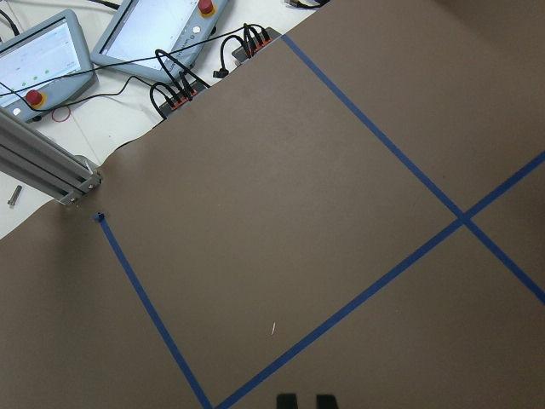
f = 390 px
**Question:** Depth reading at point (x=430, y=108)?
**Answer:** 54.9 cm

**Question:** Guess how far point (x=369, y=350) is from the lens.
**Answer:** 46.4 cm

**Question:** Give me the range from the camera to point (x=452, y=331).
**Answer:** 45.3 cm

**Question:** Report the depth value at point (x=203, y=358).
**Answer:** 49.8 cm

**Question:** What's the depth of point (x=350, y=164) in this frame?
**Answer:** 54.5 cm

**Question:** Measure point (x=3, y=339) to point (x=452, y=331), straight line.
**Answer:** 60.3 cm

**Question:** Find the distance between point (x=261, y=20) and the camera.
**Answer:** 78.6 cm

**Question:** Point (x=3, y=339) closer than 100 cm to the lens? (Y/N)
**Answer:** Y

